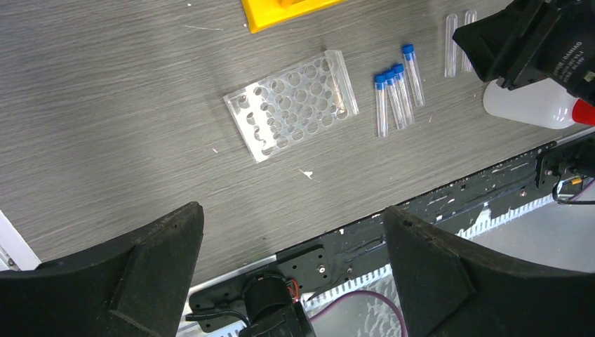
To grab the white squeeze bottle at [538, 104], should the operator jog the gripper to the right or left, as seen in the camera image? Right.
If the two vertical halves of the frame changed places, would the lid at [581, 117] be found to the left of the centre line? Yes.
